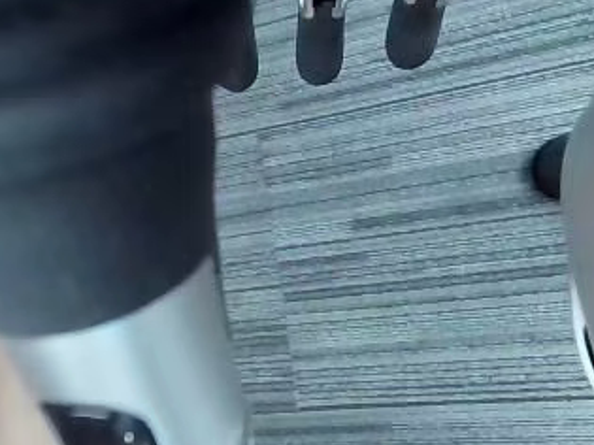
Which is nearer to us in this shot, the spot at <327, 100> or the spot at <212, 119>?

The spot at <212, 119>.

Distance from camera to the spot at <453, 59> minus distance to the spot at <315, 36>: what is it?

40.4 cm.

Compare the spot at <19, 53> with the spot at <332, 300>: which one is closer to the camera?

The spot at <19, 53>.

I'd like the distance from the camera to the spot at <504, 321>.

58.1 cm.

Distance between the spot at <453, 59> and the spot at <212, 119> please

57.2 cm.

